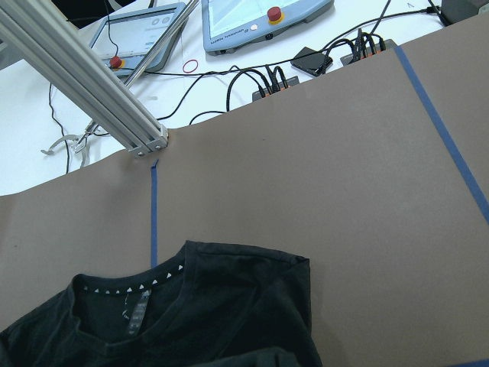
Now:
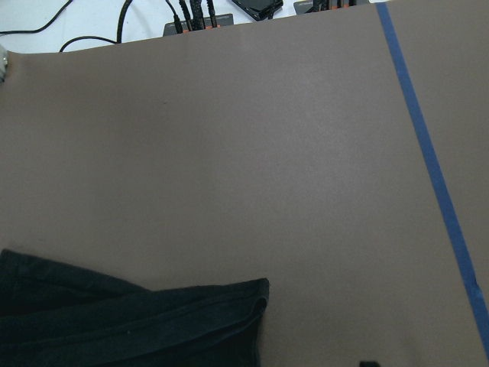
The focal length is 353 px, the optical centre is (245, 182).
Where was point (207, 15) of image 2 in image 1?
[280, 81]
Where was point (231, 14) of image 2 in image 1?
[296, 76]
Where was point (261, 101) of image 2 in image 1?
[325, 126]
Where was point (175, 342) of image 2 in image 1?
[295, 272]
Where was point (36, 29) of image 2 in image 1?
[168, 115]
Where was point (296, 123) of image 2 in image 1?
[351, 135]
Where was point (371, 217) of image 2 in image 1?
[411, 183]
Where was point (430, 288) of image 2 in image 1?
[459, 220]
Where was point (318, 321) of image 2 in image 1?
[385, 251]
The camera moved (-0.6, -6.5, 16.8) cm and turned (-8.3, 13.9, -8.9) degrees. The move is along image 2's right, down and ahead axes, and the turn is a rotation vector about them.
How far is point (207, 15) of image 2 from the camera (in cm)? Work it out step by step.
Same point in image 1: (280, 81)
Lens distortion: small
Without the rotation = (280, 81) rotated by (8.3, -13.9, 8.9) degrees = (214, 23)
Parallax in y = 23 - 15 = 8 px, too small to triangulate
Depth by eye ~ 44.1 cm
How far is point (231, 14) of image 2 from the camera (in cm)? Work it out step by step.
Same point in image 1: (296, 76)
Lens distortion: small
Without the rotation = (296, 76) rotated by (8.3, -13.9, 8.9) degrees = (231, 22)
Parallax in y = 22 - 14 = 8 px, too small to triangulate
Depth by eye ~ 47.4 cm
